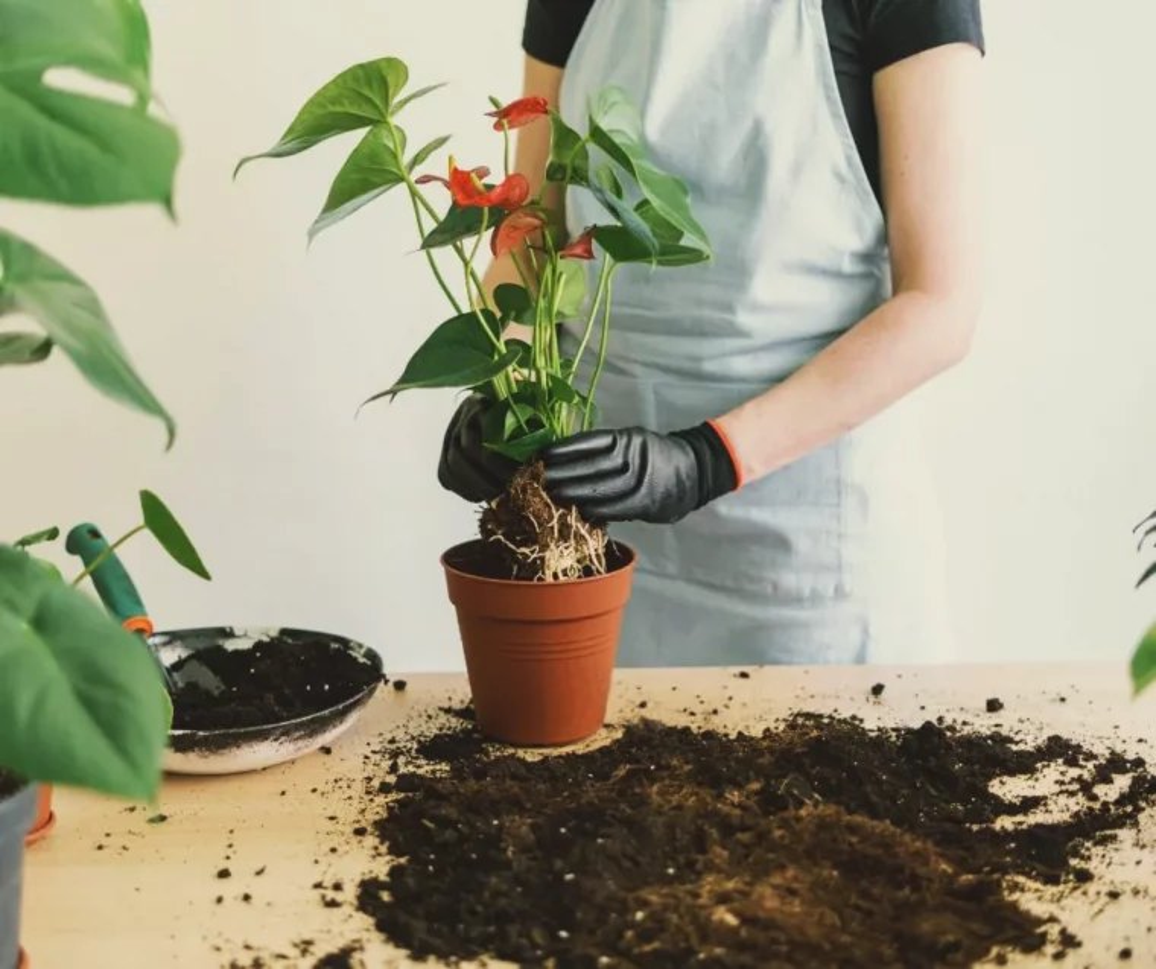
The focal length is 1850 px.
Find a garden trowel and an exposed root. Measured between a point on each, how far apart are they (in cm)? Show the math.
Garden trowel: pixel (131, 604), depth ≈ 140.2 cm
Exposed root: pixel (542, 533), depth ≈ 139.5 cm
Difference across the image ≈ 31.7 cm
Depth difference = 140.2 - 139.5 = 0.7 cm
Distance = √(difference across the image² + depth difference²) = √(31.7² + 0.7²) = 31.7 cm
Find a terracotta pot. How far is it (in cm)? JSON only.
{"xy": [539, 648], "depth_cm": 139.3}
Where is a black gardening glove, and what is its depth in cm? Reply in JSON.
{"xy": [639, 473], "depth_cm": 149.9}
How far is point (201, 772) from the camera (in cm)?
134.7
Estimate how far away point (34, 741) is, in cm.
91.8
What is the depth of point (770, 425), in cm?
161.4
